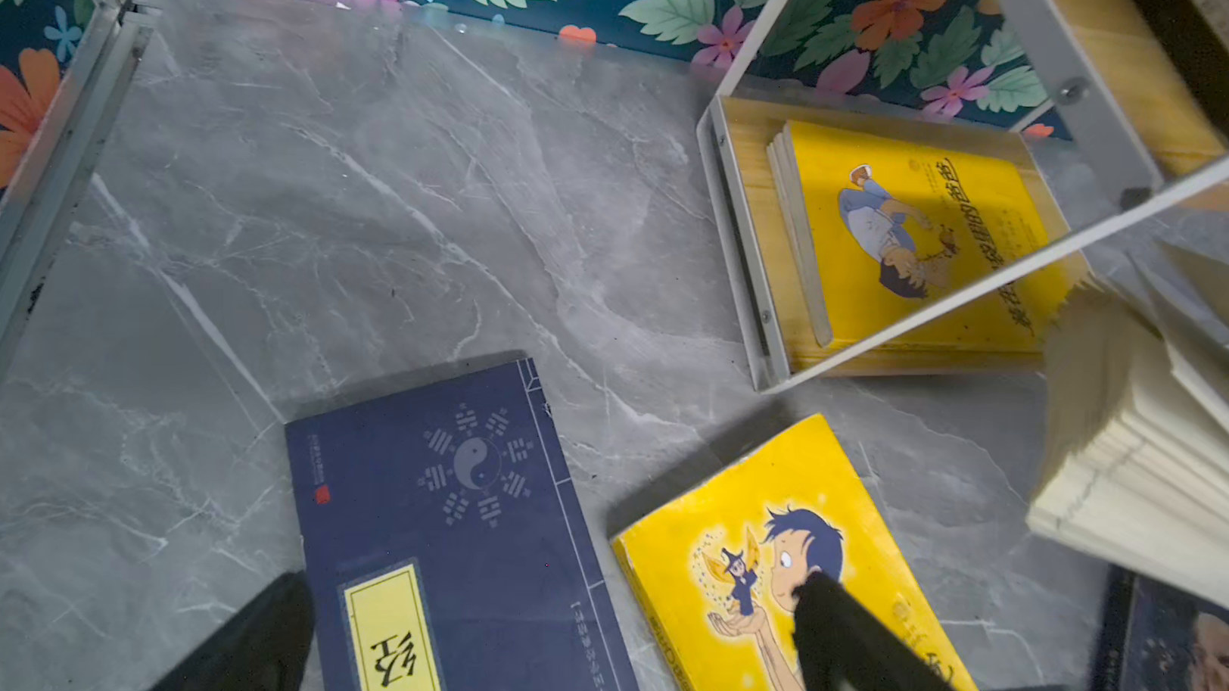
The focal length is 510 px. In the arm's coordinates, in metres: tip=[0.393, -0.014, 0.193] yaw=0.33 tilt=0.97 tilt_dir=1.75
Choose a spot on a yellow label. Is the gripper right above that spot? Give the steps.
Yellow label: pixel (393, 649)
Going straight down, the gripper lands at: (476, 605)
Gap right in the image ~ -0.035 m
Gap up in the image ~ -0.016 m
Image right, in the arm's axes = (cos(yaw), sin(yaw)) = (cos(0.33), sin(0.33)) = (0.946, 0.324)
Image up, in the arm's axes = (-sin(yaw), cos(yaw)) = (-0.324, 0.946)
Move = gap right * image right + gap up * image up = -0.035 * (0.946, 0.324) + (-0.016) * (-0.324, 0.946) = (-0.028, -0.026) m
New position = tip + move = (0.393, -0.014) + (-0.028, -0.026) = (0.365, -0.040) m
Distance to move = sqrt((-0.028)**2 + (-0.026)**2) = 0.038 m
Lined up (within 0.02 m)? 0.038 >= 0.02, so no
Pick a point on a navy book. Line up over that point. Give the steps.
Navy book: pixel (474, 655)
Going straight down, the gripper lands at: (476, 605)
Gap right in the image ~ 0.001 m
Gap up in the image ~ -0.018 m
Image right, in the arm's axes = (cos(yaw), sin(yaw)) = (cos(0.33), sin(0.33)) = (0.946, 0.324)
Image up, in the arm's axes = (-sin(yaw), cos(yaw)) = (-0.324, 0.946)
Move = gap right * image right + gap up * image up = 0.001 * (0.946, 0.324) + (-0.018) * (-0.324, 0.946) = (0.007, -0.017) m
New position = tip + move = (0.393, -0.014) + (0.007, -0.017) = (0.400, -0.031) m
Distance to move = sqrt(0.007**2 + (-0.017)**2) = 0.018 m
Lined up before the move (within 0.02 m)? 0.018 < 0.02, so yes
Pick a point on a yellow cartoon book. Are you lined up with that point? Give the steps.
Yellow cartoon book: pixel (720, 555)
Going straight down, the gripper lands at: (476, 605)
Gap right in the image ~ 0.127 m
Gap up in the image ~ 0.021 m
Image right, in the arm's axes = (cos(yaw), sin(yaw)) = (cos(0.33), sin(0.33)) = (0.946, 0.324)
Image up, in the arm's axes = (-sin(yaw), cos(yaw)) = (-0.324, 0.946)
Move = gap right * image right + gap up * image up = 0.127 * (0.946, 0.324) + 0.021 * (-0.324, 0.946) = (0.113, 0.061) m
New position = tip + move = (0.393, -0.014) + (0.113, 0.061) = (0.506, 0.047) m
Distance to move = sqrt(0.113**2 + 0.061**2) = 0.128 m
Lined up (within 0.02 m)? 0.128 >= 0.02, so no
